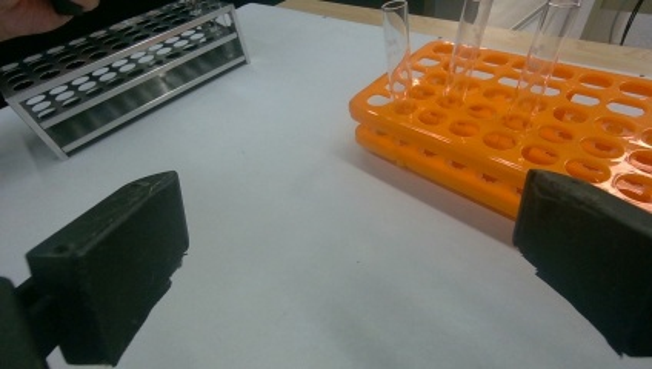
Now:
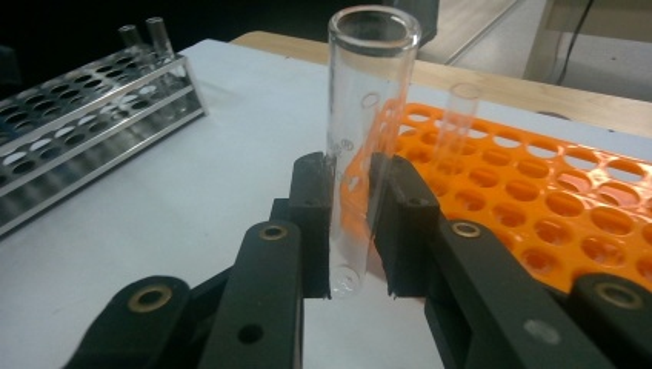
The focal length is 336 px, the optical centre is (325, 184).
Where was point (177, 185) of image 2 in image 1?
[220, 116]
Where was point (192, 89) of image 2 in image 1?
[237, 37]
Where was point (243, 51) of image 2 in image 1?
[285, 12]
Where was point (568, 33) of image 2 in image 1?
[625, 12]
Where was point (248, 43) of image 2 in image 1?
[290, 7]
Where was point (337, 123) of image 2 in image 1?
moved
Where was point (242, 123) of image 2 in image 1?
[280, 70]
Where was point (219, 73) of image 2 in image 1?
[261, 30]
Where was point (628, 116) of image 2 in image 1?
out of view
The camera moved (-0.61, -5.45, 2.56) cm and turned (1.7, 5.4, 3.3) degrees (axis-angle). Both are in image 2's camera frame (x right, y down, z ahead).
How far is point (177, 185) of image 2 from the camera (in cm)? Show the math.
Match in image 1: (220, 116)
Lens distortion: small
Without the rotation = (220, 116) rotated by (-1.7, -5.4, -3.3) degrees = (181, 131)
Shift in y = 131 − 185 = -54 px
Pixels from centre = 131 − 184 = -53 px
Depth = (focal length × move down − pixels from centre × move ahead) ÷ shift = (336 × (-5.45) − (-53) × 2.56) ÷ (-54) = (-1831.2 − (-135.68)) ÷ (-54) = -1695.52 ÷ (-54) = 31.4 cm
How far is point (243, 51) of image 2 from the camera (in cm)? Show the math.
Match in image 1: (285, 12)
Lens distortion: small
Without the rotation = (285, 12) rotated by (-1.7, -5.4, -3.3) degrees = (244, 25)
Shift in y = 25 − 51 = -26 px
Pixels from centre = 25 − 184 = -159 px
Depth = (focal length × move down − pixels from centre × move ahead) ÷ shift = (336 × (-5.45) − (-159) × 2.56) ÷ (-26) = (-1831.2 − (-407.04)) ÷ (-26) = -1424.16 ÷ (-26) = 54.8 cm
